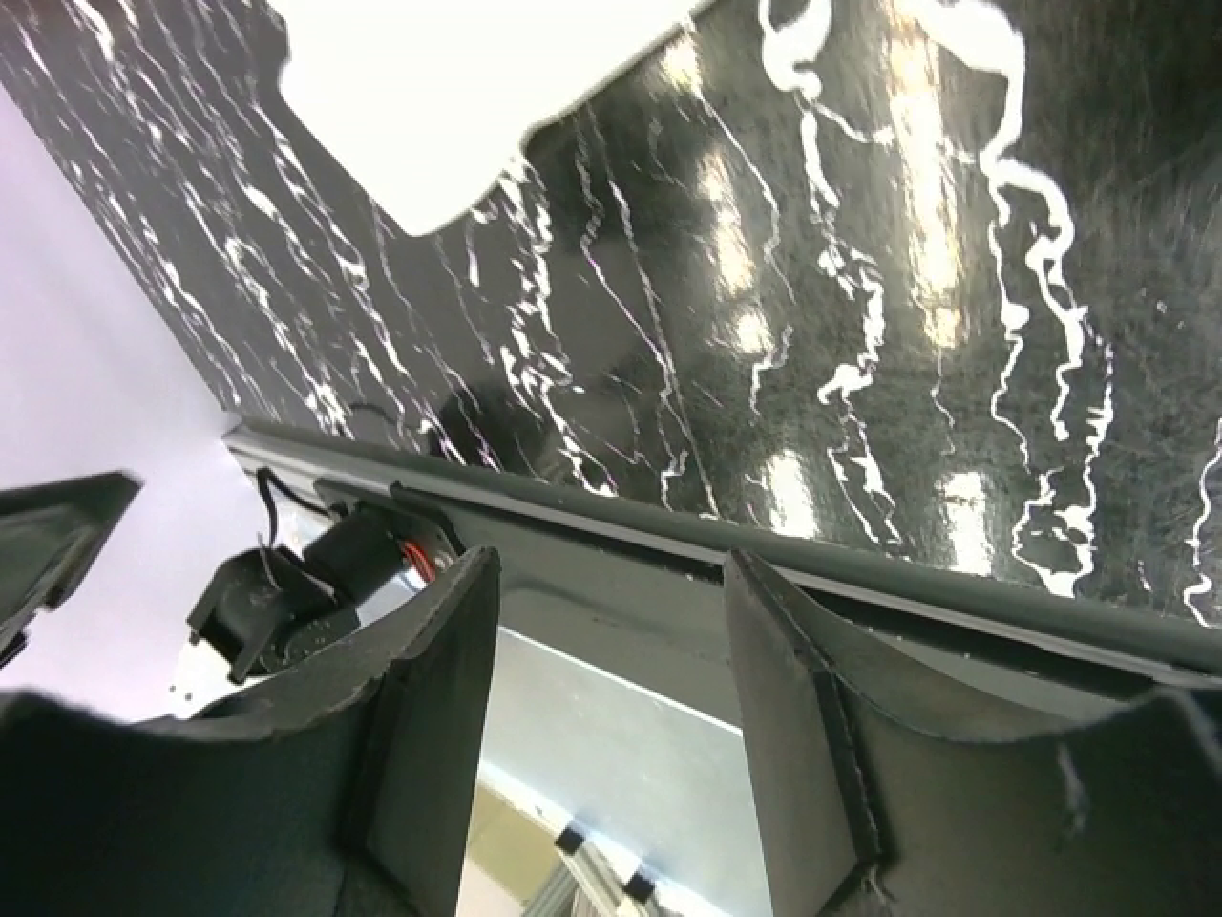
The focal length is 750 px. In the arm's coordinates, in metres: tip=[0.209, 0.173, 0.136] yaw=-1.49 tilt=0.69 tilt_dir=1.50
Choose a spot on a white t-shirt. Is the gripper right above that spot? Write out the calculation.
White t-shirt: pixel (461, 86)
Spot straight below the gripper: (886, 293)
Offset right in the picture ≈ -0.136 m
Offset up in the picture ≈ 0.040 m
Picture right, in the arm's axes = (cos(yaw), sin(yaw)) = (cos(-1.49), sin(-1.49)) = (0.081, -0.997)
Picture up, in the arm's axes = (-sin(yaw), cos(yaw)) = (0.997, 0.081)
Move = offset right × picture right + offset up × picture up = -0.136 × (0.081, -0.997) + 0.040 × (0.997, 0.081) = (0.029, 0.139) m
New position = tip + move = (0.209, 0.173) + (0.029, 0.139) = (0.238, 0.312) m
Length of the move = √(0.029² + 0.139²) = 0.142 m
Lined up (within 0.02 m)? 0.142 ≥ 0.02, so no
